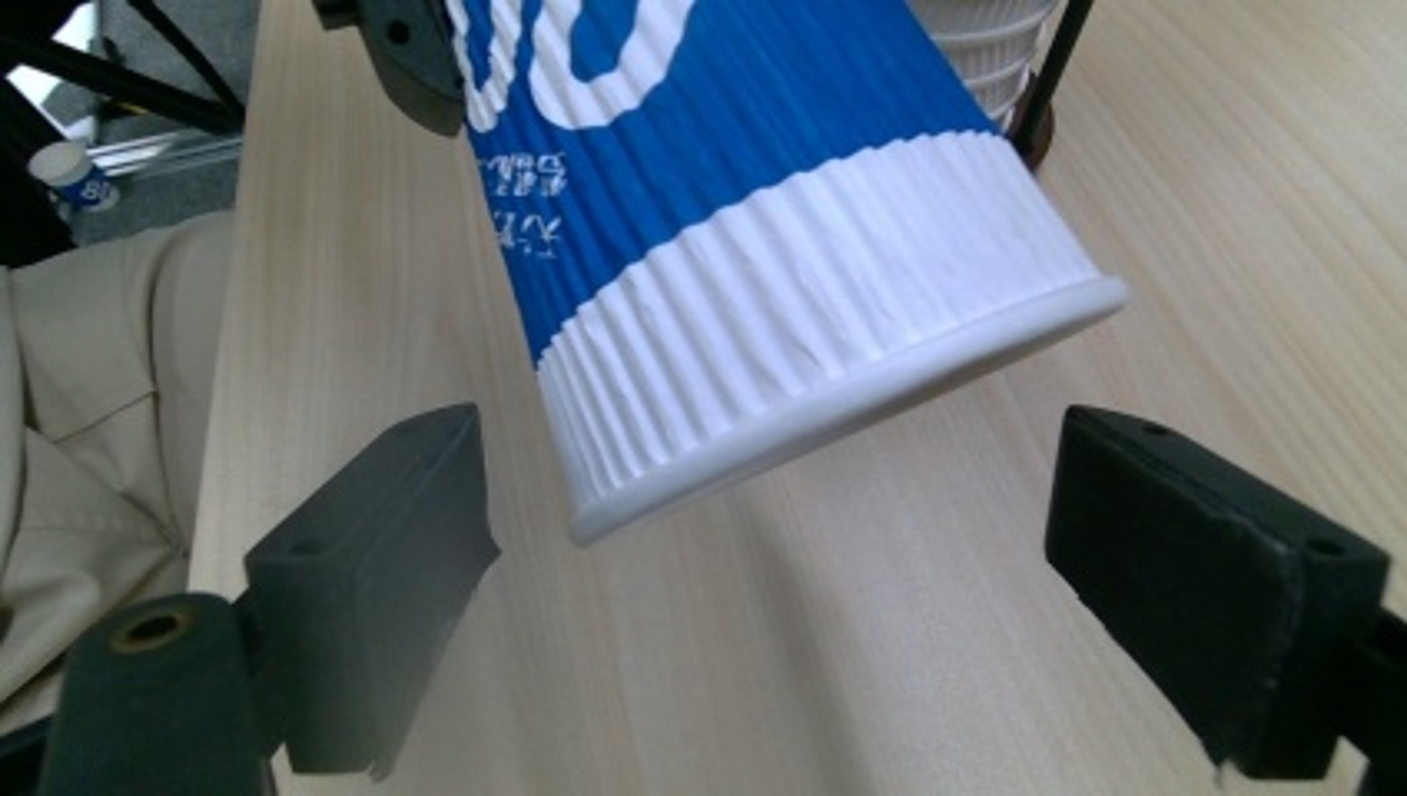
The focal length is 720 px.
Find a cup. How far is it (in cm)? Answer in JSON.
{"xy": [794, 253], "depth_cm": 6.7}
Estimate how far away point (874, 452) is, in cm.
19.9
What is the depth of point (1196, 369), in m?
0.207
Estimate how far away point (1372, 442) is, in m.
0.194
